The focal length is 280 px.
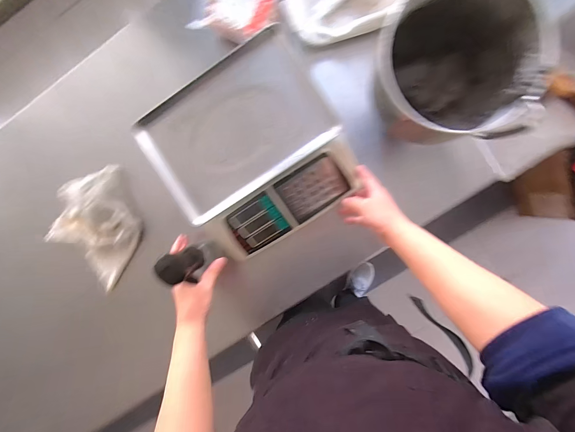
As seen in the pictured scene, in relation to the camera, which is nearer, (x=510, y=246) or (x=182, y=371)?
(x=182, y=371)

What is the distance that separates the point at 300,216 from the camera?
59.8cm

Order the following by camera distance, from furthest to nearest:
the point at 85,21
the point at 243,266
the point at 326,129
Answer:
the point at 85,21 > the point at 243,266 > the point at 326,129

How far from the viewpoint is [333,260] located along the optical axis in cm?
66.4

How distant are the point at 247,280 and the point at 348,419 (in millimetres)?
513

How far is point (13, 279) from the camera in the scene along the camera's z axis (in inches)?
31.23

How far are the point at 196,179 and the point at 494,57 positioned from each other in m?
0.552

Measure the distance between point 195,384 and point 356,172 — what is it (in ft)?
1.576

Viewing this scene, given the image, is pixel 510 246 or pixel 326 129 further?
pixel 510 246

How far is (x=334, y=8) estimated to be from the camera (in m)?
0.594

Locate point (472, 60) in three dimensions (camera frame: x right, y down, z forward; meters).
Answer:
(0.321, -0.270, 0.484)

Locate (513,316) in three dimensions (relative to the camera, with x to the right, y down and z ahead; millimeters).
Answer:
(262, 117, 323)

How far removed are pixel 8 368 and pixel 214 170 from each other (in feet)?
3.164

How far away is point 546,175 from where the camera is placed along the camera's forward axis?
1.146 m

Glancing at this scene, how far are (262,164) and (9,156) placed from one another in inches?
28.05

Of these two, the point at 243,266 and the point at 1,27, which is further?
the point at 1,27

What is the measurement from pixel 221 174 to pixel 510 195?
1.481 meters

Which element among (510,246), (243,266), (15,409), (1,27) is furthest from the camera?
(1,27)

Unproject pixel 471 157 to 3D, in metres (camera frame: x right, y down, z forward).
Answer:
(0.439, -0.139, 0.663)

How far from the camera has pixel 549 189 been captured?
1170 millimetres

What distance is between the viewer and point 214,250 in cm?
66.3

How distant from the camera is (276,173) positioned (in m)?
0.532

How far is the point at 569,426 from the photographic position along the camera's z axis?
9.12 inches
